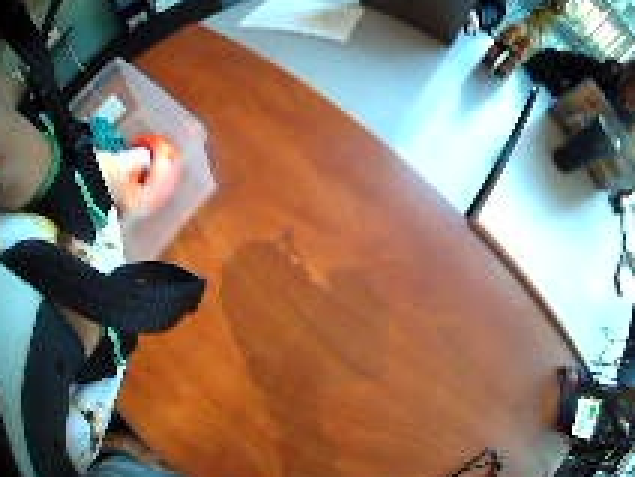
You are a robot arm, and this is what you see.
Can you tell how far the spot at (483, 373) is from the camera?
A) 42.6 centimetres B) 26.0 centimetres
B) 26.0 centimetres
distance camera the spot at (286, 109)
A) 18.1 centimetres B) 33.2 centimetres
B) 33.2 centimetres
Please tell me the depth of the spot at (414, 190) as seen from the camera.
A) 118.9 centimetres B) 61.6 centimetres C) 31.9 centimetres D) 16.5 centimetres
C) 31.9 centimetres
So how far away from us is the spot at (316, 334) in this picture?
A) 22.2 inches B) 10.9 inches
B) 10.9 inches
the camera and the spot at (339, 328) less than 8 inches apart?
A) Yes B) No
B) No
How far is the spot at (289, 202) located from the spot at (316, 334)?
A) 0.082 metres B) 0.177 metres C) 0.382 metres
B) 0.177 metres
